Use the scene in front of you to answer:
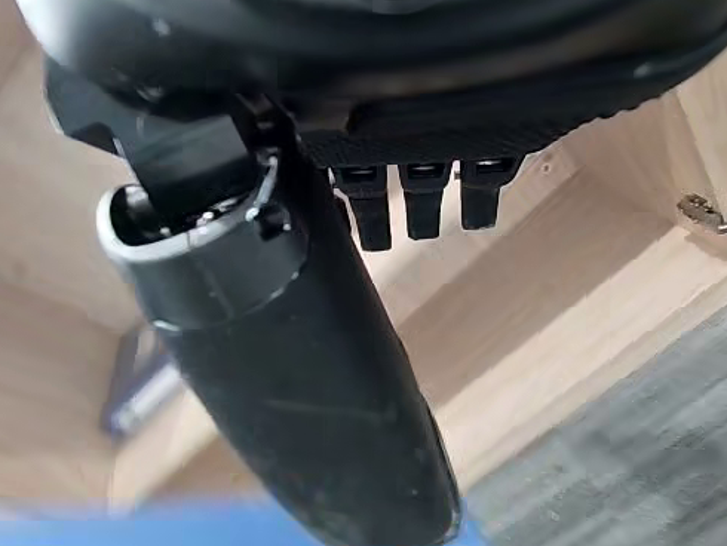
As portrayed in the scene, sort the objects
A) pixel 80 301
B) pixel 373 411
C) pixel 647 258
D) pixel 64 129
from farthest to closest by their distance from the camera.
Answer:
pixel 80 301
pixel 647 258
pixel 373 411
pixel 64 129

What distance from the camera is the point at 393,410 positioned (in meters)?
0.089

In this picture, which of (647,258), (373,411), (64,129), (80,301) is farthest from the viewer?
(80,301)

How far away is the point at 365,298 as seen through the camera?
8.1cm

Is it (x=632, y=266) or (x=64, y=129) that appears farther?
(x=632, y=266)

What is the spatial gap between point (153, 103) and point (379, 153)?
33 millimetres

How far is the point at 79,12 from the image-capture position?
0.048 meters

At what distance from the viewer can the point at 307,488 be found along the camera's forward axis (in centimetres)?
9.1

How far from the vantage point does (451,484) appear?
0.115 metres

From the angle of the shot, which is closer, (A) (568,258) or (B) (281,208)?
(B) (281,208)

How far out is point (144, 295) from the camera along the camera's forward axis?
0.221 feet

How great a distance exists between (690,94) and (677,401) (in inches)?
13.97

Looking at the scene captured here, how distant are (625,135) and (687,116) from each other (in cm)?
7.8

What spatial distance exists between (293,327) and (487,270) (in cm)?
49.6

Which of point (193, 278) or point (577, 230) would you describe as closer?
point (193, 278)

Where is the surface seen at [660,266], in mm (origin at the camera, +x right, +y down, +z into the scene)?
(288, -7, 428)

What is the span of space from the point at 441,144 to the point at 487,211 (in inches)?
3.07

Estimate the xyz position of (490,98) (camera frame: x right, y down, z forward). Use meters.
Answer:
(0.015, -0.021, 0.053)

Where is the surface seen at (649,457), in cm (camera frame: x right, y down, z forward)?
(31.2, 20.1, 48.2)

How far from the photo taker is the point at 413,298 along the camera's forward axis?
22.38 inches

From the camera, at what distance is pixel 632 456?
1.614 feet

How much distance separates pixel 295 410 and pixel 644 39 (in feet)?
0.237

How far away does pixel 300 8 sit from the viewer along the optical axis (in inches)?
1.76
